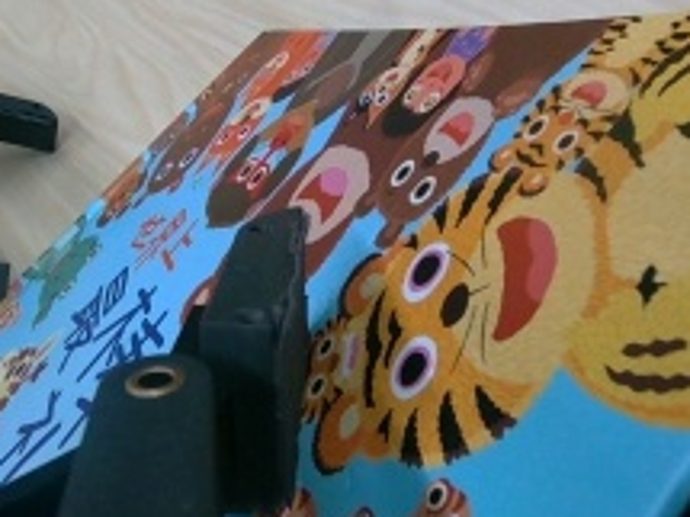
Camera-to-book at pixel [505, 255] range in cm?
8.8 centimetres.
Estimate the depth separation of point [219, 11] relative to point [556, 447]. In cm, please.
27.7 centimetres.
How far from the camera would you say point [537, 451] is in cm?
7.0 centimetres.
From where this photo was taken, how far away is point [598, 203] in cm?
8.1 centimetres.
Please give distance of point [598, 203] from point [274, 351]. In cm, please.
4.1 centimetres.
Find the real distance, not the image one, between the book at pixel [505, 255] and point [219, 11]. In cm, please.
29.8 centimetres.
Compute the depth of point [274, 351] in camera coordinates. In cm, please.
8.1 centimetres.
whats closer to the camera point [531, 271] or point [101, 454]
Point [101, 454].
